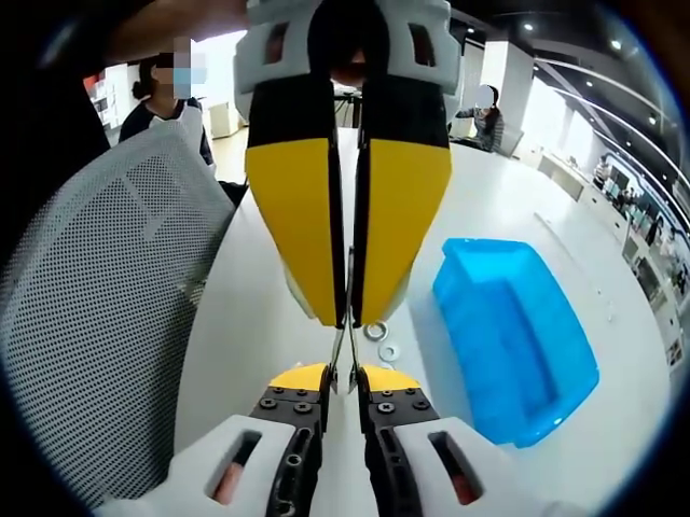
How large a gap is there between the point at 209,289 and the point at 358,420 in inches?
6.58

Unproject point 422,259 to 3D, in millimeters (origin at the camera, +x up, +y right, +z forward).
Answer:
(5, 79, 233)

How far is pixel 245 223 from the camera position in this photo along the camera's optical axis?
0.834 feet

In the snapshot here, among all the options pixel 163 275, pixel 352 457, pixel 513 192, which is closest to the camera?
pixel 352 457

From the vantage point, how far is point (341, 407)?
127mm

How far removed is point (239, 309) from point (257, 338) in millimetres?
32

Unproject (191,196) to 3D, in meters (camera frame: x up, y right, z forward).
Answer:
(0.077, -0.180, 0.210)

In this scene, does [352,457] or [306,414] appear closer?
[306,414]

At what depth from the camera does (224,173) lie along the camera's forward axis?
79.08 inches

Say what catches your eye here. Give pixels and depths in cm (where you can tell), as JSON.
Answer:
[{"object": "tweezers", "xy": [340, 349]}, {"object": "washers", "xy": [376, 331], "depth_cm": 17.0}, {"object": "container", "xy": [518, 324], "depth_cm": 17.4}]

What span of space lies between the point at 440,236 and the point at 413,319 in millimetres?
130

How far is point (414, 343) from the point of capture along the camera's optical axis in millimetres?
165

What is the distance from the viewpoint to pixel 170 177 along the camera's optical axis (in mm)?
179

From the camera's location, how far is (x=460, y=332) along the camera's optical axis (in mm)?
147

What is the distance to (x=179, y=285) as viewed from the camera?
0.180 meters

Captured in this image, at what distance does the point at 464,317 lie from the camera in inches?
5.72

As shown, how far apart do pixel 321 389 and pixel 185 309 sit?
180mm

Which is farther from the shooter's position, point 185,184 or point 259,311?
point 185,184
